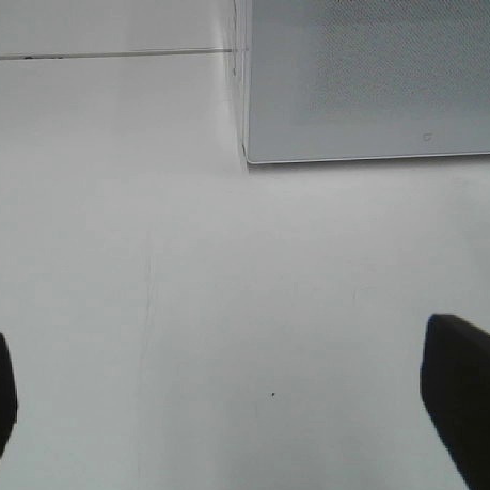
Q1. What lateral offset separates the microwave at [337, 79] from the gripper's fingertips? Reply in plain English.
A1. That's 10.6 cm right.

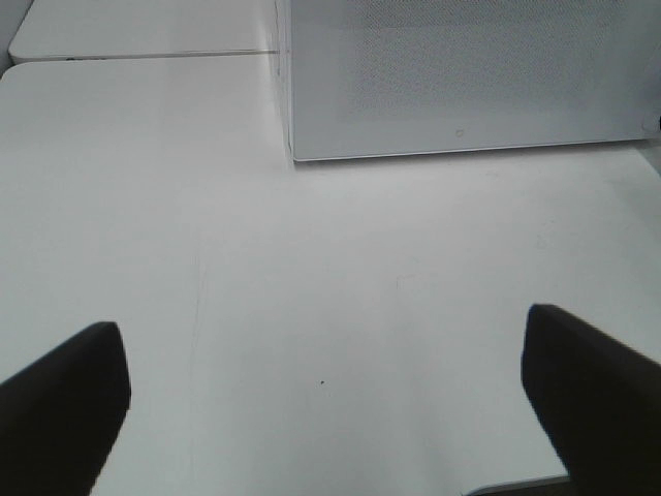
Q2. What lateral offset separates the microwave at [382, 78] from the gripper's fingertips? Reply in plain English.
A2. That's 5.5 cm right.

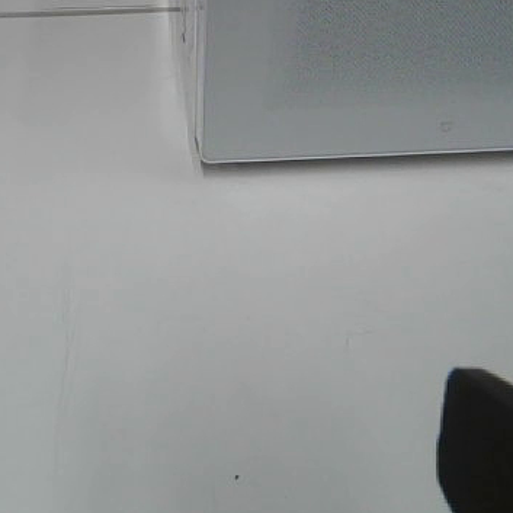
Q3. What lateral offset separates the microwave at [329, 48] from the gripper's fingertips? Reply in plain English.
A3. That's 10.9 cm right.

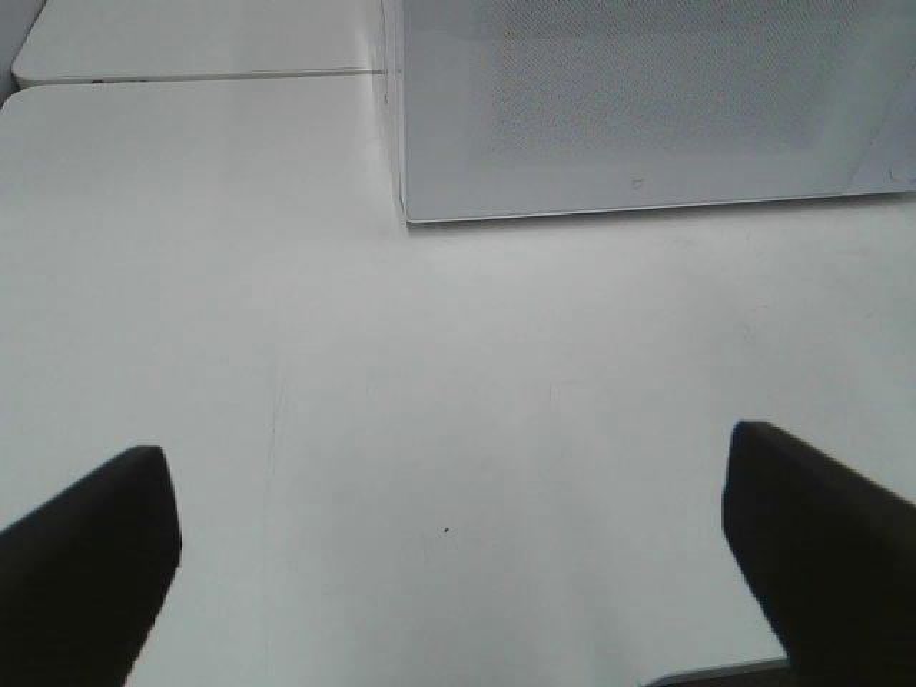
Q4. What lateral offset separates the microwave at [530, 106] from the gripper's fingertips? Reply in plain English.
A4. That's 5.5 cm right.

